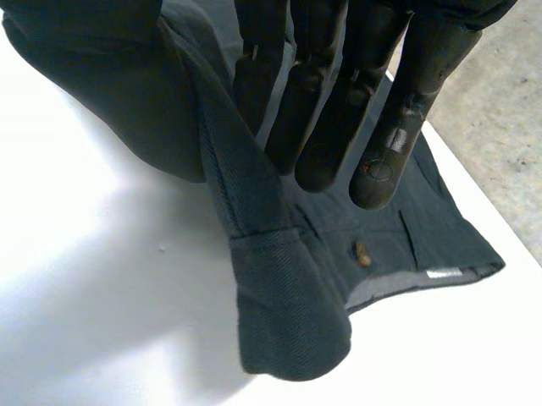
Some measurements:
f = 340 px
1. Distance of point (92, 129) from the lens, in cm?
23.6
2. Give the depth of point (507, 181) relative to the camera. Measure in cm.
57.8
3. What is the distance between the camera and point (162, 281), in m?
0.206
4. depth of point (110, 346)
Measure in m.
0.177
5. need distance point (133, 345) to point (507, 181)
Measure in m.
0.643
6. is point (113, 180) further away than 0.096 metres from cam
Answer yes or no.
Yes.
